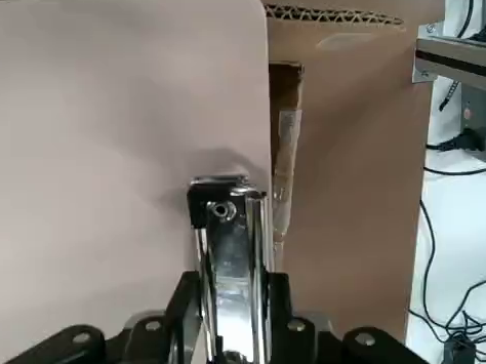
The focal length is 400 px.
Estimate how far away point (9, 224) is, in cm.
14.6
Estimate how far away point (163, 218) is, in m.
0.148
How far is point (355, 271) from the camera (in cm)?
65.7
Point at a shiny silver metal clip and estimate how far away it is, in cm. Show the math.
Position in the image: (228, 209)
Opposite edges: (201, 286), (266, 279)
Apparent size = √((266 - 201)² + (286 - 279)²) = 65 px
Real size ≈ 2.3 cm
Distance = focal length · real size / apparent size = 400 · 2.3 / 65 = 14.2 cm
